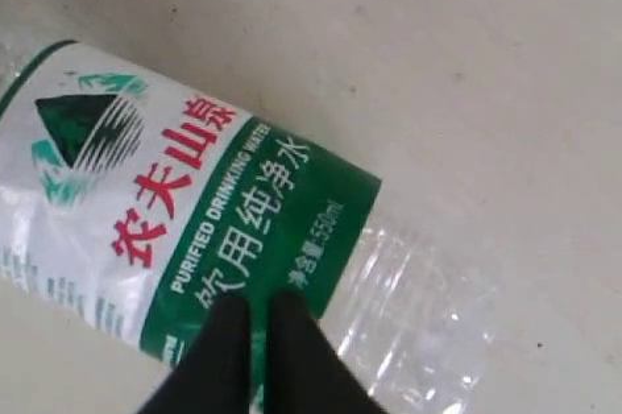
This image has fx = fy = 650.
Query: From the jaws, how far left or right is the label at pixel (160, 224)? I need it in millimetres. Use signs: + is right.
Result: -24
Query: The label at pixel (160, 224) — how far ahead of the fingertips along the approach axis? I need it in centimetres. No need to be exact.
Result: 5
